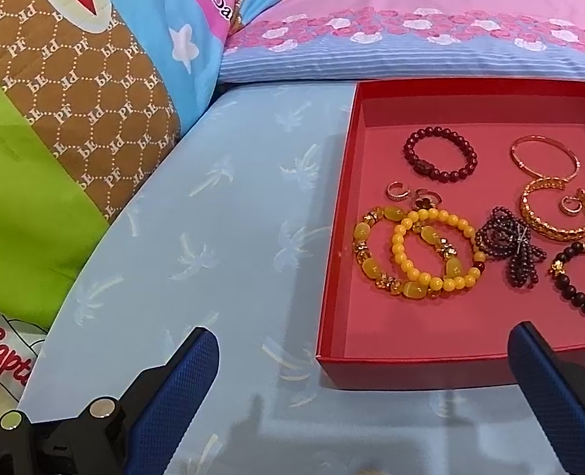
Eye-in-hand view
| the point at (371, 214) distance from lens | 10 inches |
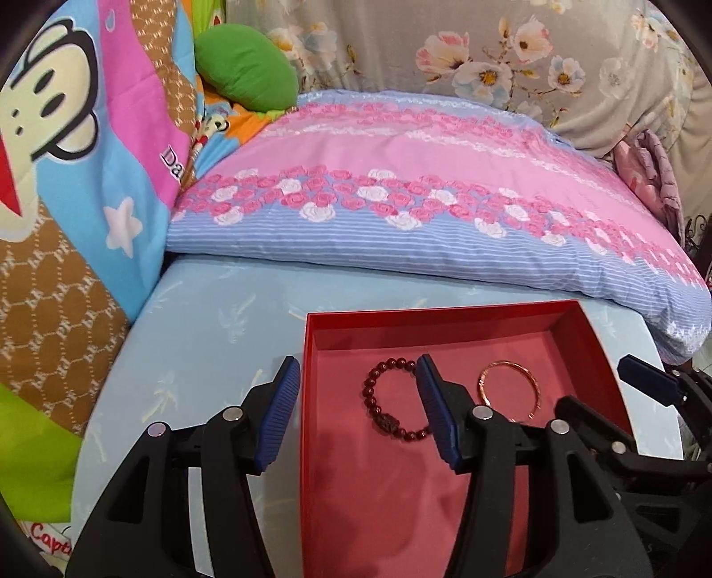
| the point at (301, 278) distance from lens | 11 inches |
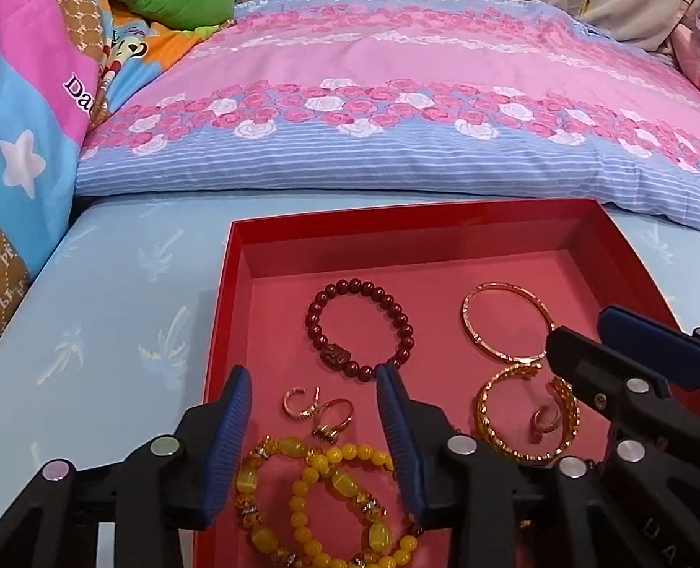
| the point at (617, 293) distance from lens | 8 inches |
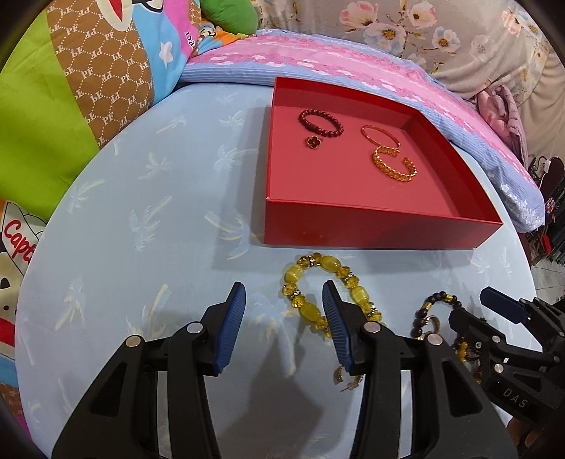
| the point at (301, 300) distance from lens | 5 inches |
